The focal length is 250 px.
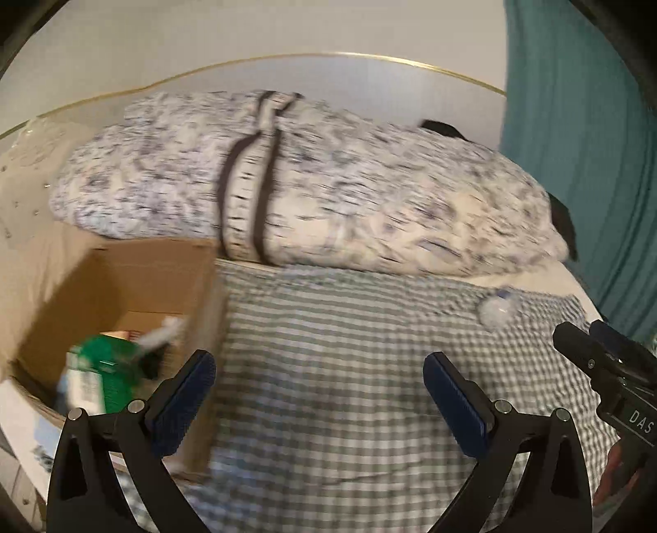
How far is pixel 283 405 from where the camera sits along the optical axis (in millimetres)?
277

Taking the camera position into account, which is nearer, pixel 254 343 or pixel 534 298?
pixel 254 343

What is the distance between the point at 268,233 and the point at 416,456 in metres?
0.417

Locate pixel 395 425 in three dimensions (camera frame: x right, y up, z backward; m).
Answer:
(0.090, -0.172, -0.256)

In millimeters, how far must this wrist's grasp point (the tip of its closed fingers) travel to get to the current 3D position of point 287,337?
240

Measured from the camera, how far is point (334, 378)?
311 millimetres

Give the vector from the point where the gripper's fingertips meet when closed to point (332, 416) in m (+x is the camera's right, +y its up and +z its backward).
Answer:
(0.016, -0.126, -0.138)

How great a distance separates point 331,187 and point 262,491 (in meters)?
0.493

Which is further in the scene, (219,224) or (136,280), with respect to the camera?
(219,224)

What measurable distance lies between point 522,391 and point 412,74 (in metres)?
1.214

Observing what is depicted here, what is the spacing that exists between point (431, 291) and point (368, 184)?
242 millimetres

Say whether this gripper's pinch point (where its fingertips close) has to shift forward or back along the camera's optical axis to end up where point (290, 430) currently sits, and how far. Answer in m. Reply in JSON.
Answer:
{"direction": "forward", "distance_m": 0.122}

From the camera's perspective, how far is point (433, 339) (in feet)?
1.190

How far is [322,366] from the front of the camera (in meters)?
0.326

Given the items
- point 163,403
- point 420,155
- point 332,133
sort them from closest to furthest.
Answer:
point 163,403
point 420,155
point 332,133

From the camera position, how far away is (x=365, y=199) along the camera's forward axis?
1.508 feet

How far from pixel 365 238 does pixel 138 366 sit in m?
0.398

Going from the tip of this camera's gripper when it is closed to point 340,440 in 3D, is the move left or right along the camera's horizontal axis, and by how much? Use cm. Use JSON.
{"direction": "right", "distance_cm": 2.4}

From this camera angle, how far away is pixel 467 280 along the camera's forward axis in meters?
0.474

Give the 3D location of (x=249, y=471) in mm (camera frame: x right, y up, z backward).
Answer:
(-75, -203, -205)

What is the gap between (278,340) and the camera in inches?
13.99

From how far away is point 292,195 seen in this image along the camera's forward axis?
1.493ft

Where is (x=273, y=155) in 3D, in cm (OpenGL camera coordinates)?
(-9.7, 26.7, -48.5)

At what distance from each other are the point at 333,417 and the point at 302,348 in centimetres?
11.1

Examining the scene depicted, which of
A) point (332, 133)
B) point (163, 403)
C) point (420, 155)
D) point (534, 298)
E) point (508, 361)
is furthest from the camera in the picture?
point (332, 133)

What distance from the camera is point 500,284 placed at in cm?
47.0

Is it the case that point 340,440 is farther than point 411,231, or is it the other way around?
point 411,231
